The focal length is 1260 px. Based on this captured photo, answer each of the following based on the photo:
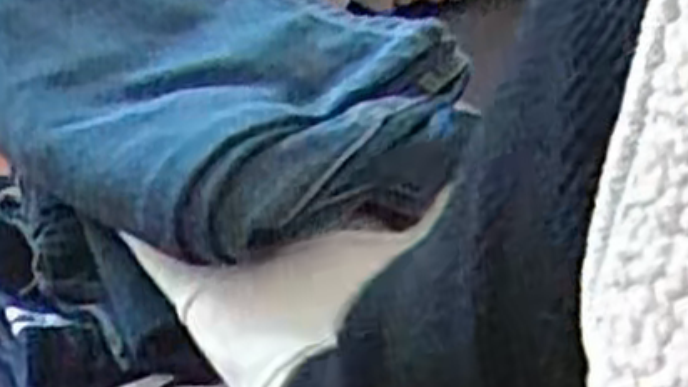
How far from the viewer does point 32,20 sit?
652 mm

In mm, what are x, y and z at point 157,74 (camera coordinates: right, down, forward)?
(-96, -61, 644)

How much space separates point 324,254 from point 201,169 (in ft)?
0.240

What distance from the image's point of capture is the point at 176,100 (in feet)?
2.039

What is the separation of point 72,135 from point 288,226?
4.53 inches

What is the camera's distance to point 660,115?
195 mm

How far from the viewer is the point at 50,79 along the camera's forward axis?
2.070 ft

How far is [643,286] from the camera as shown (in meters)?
0.198

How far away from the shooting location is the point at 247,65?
2.156 feet

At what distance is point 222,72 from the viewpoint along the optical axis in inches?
25.62

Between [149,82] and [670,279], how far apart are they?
476mm

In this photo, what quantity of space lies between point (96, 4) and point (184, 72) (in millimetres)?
73

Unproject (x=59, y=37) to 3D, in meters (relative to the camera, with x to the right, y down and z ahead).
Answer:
(-0.148, -0.081, 0.647)

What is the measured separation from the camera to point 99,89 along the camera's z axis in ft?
2.057

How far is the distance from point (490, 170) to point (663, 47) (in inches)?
17.10

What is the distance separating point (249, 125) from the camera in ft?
1.921

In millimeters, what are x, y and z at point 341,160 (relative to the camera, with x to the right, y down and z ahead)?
(-1, -15, 582)
